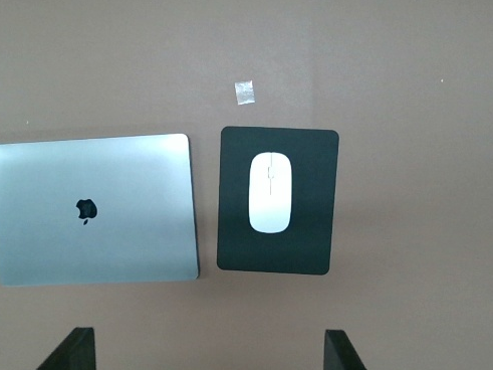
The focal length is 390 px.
Which half, top or bottom, does the silver laptop occupy after the frame is given a three-quarter turn clockwise?
Bottom
If a robot planned a grasp for the silver laptop assuming it was the size of the white mouse, would it underestimate or overestimate the object's width?
Underestimate
Suppose the silver laptop gets packed so it sits right over the white mouse. In the photo, does the silver laptop move right or left?
Right
Should a claim that the silver laptop takes up less space than the white mouse be corrected?
Yes
